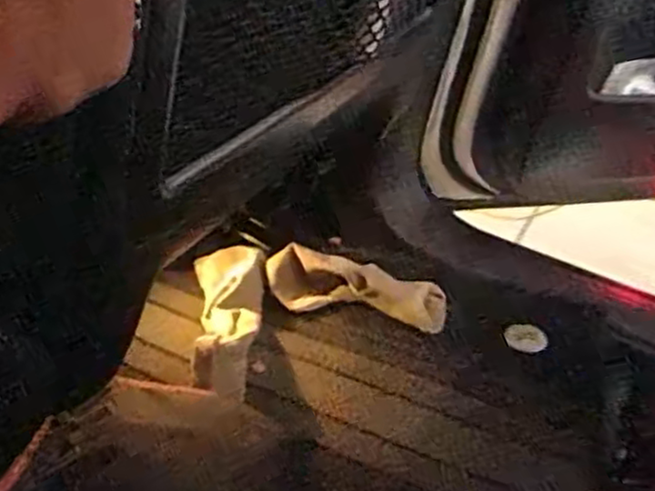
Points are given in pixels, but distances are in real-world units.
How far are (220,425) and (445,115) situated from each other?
54.4 cm

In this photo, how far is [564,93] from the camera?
0.843 metres

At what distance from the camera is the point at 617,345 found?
30.55 inches

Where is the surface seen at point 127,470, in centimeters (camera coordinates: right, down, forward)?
(-15.2, 17.1, 53.7)

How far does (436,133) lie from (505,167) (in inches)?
4.52

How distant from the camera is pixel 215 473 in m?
0.571

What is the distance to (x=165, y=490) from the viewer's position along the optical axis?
54.1 centimetres

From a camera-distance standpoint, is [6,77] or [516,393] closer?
[6,77]

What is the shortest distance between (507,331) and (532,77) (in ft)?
0.996

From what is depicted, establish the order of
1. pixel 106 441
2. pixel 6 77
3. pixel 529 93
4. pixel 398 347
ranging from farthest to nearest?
pixel 529 93 → pixel 398 347 → pixel 106 441 → pixel 6 77

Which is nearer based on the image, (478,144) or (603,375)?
(603,375)

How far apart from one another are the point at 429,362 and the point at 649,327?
0.260 m

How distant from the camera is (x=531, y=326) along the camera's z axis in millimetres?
785

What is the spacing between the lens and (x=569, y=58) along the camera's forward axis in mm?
827

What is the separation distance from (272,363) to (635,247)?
1.392m

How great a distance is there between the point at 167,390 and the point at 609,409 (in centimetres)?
42.4

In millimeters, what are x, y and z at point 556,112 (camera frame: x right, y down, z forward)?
(269, -157, 851)

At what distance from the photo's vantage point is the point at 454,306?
80.4 cm

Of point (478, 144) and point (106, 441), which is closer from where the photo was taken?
point (106, 441)

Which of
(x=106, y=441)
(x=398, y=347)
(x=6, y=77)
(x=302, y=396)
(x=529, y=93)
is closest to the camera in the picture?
(x=6, y=77)

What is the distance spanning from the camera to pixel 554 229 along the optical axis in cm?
186.7

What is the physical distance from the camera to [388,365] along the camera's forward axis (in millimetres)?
726

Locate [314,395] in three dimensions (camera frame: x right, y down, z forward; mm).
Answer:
(-13, 143, 678)
